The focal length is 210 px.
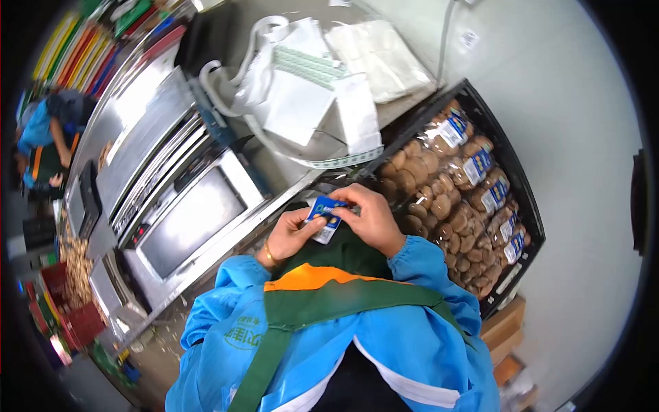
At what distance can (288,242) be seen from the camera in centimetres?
34.5

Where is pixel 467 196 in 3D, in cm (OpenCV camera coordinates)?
(39.2, -2.0, 49.3)

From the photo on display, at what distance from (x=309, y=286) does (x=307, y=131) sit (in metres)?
0.39

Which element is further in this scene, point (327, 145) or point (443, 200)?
point (327, 145)

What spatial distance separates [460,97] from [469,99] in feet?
0.10

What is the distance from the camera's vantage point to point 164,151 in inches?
15.02

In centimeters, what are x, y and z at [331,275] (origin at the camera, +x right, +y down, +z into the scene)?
(0.6, 8.6, 24.1)

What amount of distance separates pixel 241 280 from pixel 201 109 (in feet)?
1.26

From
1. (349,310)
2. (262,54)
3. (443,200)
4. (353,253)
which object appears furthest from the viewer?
(262,54)

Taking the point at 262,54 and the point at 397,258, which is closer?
the point at 397,258

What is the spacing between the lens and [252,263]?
1.091 feet

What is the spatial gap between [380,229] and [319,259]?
125 millimetres

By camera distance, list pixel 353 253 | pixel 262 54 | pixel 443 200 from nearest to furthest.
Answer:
pixel 353 253 → pixel 443 200 → pixel 262 54

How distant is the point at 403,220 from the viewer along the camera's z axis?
47.4 cm

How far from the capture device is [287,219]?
1.185ft

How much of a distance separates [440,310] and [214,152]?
0.51 metres

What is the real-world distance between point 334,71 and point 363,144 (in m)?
0.24

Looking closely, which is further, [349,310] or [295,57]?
[295,57]

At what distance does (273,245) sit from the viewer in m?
0.35

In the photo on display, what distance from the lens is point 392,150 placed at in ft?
1.33

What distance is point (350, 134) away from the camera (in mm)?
486

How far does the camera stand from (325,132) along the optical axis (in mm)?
541

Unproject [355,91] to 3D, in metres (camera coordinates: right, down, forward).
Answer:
(0.072, -0.279, 0.470)
